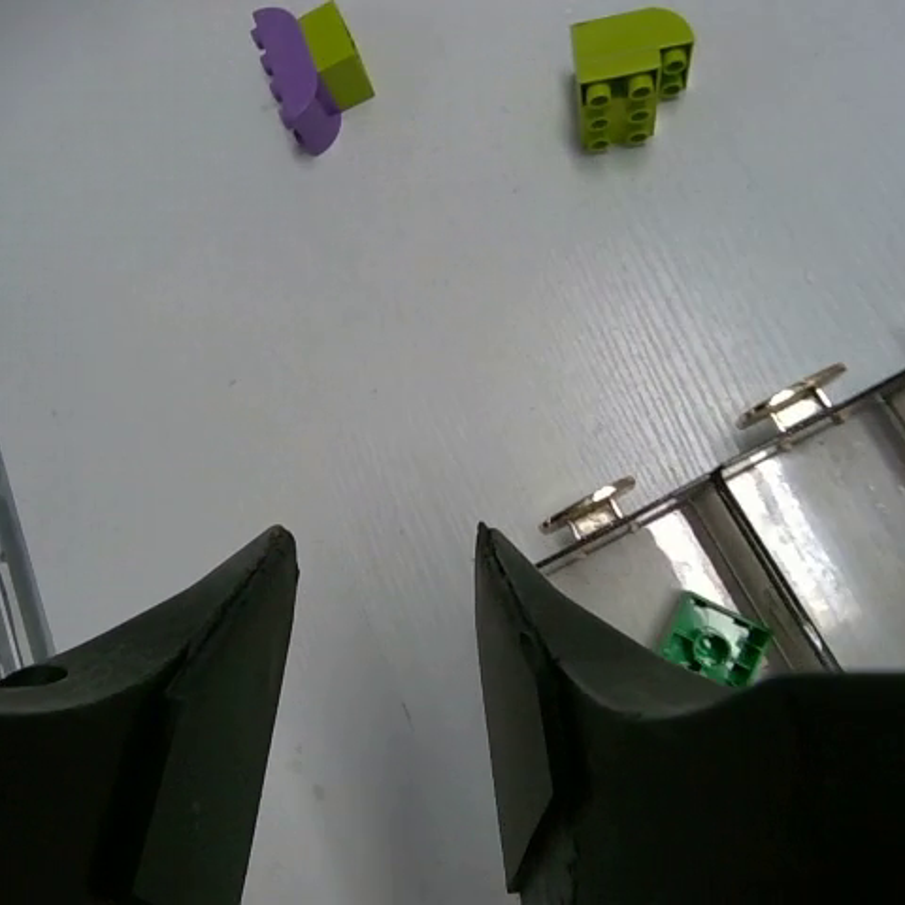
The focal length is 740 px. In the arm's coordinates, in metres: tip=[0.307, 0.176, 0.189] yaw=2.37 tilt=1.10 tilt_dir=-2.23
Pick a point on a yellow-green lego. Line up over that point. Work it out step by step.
Yellow-green lego: at (630, 55)
Spot straight below the gripper: (485, 581)
Offset right in the picture: about 0.066 m
Offset up in the picture: about 0.201 m
Picture right, in the arm's axes = (cos(yaw), sin(yaw)) = (cos(2.37), sin(2.37)) = (-0.717, 0.697)
Picture up, in the arm's axes = (-sin(yaw), cos(yaw)) = (-0.697, -0.717)
Move = offset right * picture right + offset up * picture up = 0.066 * (-0.717, 0.697) + 0.201 * (-0.697, -0.717) = (-0.187, -0.098) m
Goal = tip + move = (0.307, 0.176) + (-0.187, -0.098) = (0.120, 0.078) m
Length of the move = sqrt((-0.187)^2 + (-0.098)^2) = 0.211 m
Lined up before the move (within 0.02 m)? 0.211 >= 0.02, so no
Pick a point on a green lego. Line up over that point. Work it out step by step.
Green lego: at (713, 641)
Spot straight below the gripper: (485, 581)
Offset right in the picture: about 0.087 m
Offset up in the picture: about -0.023 m
Picture right, in the arm's axes = (cos(yaw), sin(yaw)) = (cos(2.37), sin(2.37)) = (-0.717, 0.697)
Picture up, in the arm's axes = (-sin(yaw), cos(yaw)) = (-0.697, -0.717)
Move = offset right * picture right + offset up * picture up = 0.087 * (-0.717, 0.697) + (-0.023) * (-0.697, -0.717) = (-0.046, 0.077) m
Goal = tip + move = (0.307, 0.176) + (-0.046, 0.077) = (0.261, 0.253) m
Length of the move = sqrt((-0.046)^2 + 0.077^2) = 0.090 m
Lined up before the move (within 0.02 m)? 0.090 >= 0.02, so no
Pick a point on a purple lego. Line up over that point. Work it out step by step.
Purple lego: at (308, 108)
Spot straight below the gripper: (485, 581)
Offset right in the picture: about -0.074 m
Offset up in the picture: about 0.211 m
Picture right, in the arm's axes = (cos(yaw), sin(yaw)) = (cos(2.37), sin(2.37)) = (-0.717, 0.697)
Picture up, in the arm's axes = (-sin(yaw), cos(yaw)) = (-0.697, -0.717)
Move = offset right * picture right + offset up * picture up = -0.074 * (-0.717, 0.697) + 0.211 * (-0.697, -0.717) = (-0.094, -0.203) m
Goal = tip + move = (0.307, 0.176) + (-0.094, -0.203) = (0.213, -0.027) m
Length of the move = sqrt((-0.094)^2 + (-0.203)^2) = 0.224 m
Lined up before the move (within 0.02 m)? 0.224 >= 0.02, so no
